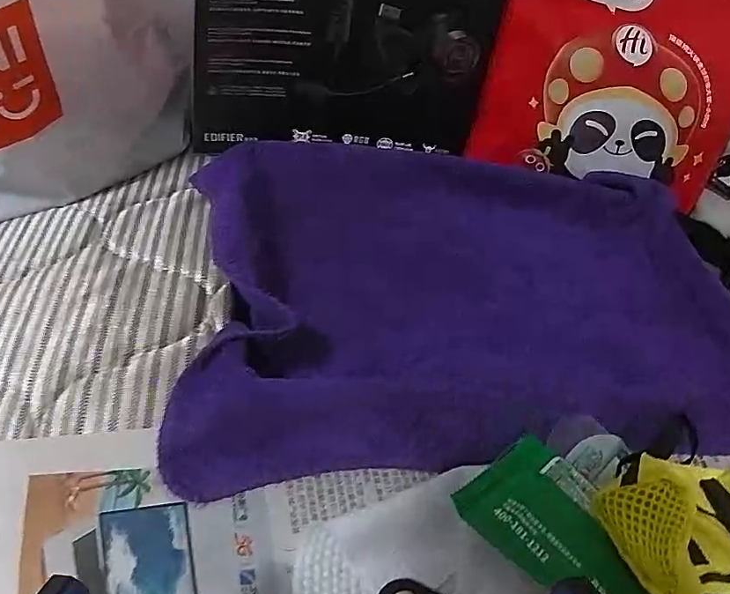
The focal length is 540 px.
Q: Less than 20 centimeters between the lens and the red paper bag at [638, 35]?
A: no
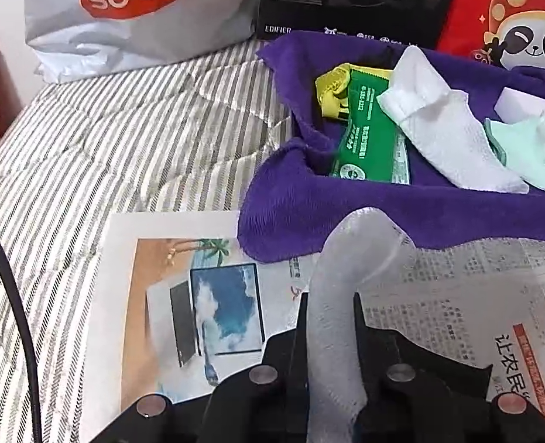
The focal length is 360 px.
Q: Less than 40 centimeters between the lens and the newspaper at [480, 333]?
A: yes
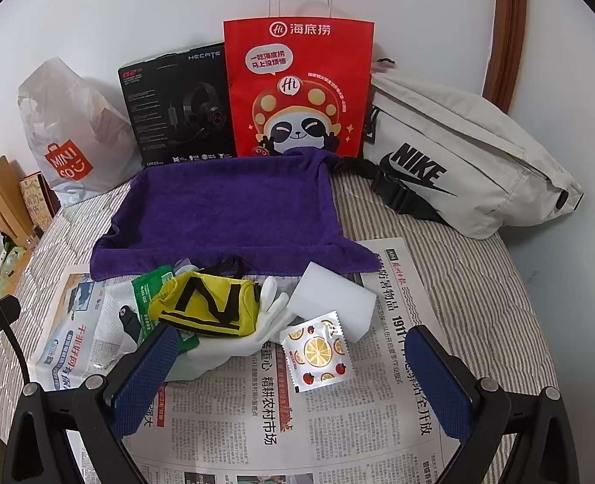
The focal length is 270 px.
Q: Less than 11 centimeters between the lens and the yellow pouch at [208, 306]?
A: no
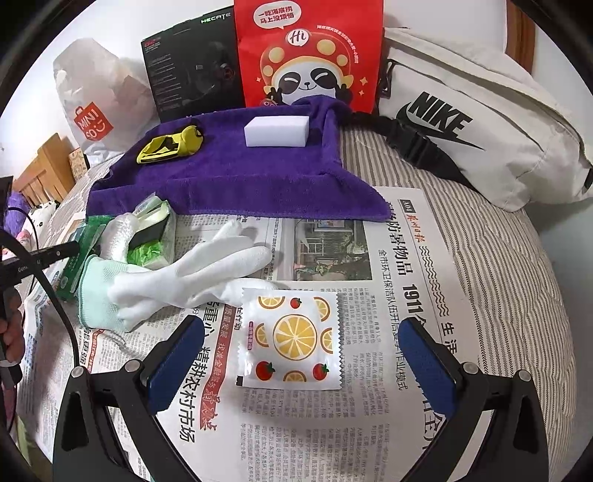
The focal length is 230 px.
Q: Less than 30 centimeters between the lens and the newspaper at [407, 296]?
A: yes
